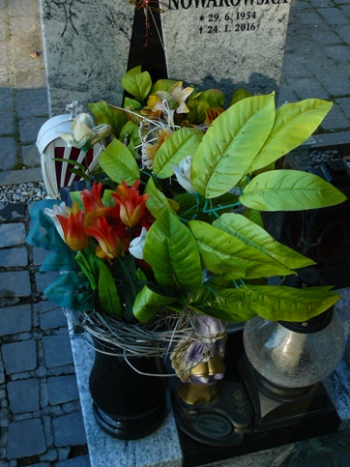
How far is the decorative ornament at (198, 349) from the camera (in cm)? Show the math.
Edges: (201, 315), (201, 384)
True span: about 13.6 cm
Span in pixels = 384 - 315 = 69 px
Focal length: about 640 px
Distance = focal length * true span / span in pixels = 640 * 13.6 / 69 = 126.1 cm
